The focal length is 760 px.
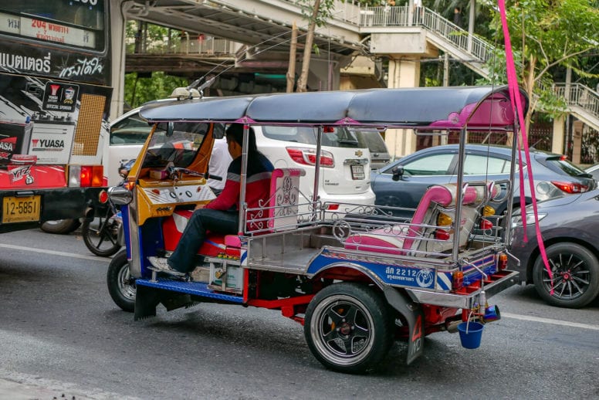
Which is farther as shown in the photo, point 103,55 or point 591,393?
point 103,55

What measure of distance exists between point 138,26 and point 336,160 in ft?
81.8

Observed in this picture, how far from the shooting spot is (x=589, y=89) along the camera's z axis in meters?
25.7

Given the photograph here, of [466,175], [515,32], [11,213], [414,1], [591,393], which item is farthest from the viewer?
[414,1]

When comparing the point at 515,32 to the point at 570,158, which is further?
the point at 570,158

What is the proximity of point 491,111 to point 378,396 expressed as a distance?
2246mm

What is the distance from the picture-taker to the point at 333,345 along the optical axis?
5.52m

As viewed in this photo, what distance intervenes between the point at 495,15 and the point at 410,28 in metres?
13.8

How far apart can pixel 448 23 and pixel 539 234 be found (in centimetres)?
2284

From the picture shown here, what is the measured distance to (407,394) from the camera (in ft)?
16.9

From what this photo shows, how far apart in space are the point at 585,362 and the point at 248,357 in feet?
8.71

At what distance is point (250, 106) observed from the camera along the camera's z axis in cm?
576

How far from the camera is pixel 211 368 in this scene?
559 cm

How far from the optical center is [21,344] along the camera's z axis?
6039mm

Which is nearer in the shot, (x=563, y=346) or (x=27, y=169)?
(x=563, y=346)

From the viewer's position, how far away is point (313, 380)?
5.38 m

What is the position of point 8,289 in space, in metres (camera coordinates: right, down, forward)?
(-3.05, 0.94, 7.97)

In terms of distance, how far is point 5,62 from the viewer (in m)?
7.86

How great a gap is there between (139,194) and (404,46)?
21174 mm

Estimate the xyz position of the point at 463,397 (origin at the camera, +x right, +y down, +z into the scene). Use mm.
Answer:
(1104, 1327, 5125)

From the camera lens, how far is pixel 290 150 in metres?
10.1

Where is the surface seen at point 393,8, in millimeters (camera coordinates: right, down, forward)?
(3206, -6557, 26031)

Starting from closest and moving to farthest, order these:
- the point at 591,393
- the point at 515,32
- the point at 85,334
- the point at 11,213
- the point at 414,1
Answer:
the point at 591,393, the point at 85,334, the point at 11,213, the point at 515,32, the point at 414,1
